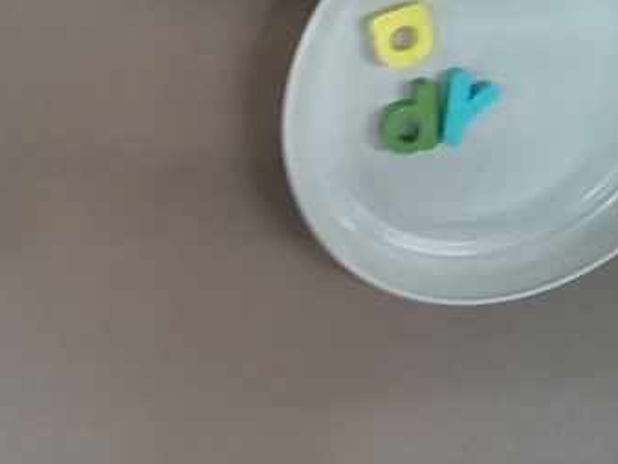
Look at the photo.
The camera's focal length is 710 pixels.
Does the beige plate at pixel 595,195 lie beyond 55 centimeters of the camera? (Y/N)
N
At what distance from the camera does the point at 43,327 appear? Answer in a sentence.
The point at 43,327 sits about 36 centimeters away.
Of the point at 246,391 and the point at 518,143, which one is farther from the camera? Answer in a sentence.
That's the point at 246,391.
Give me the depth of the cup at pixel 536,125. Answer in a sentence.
I don't see the cup anywhere in the frame.
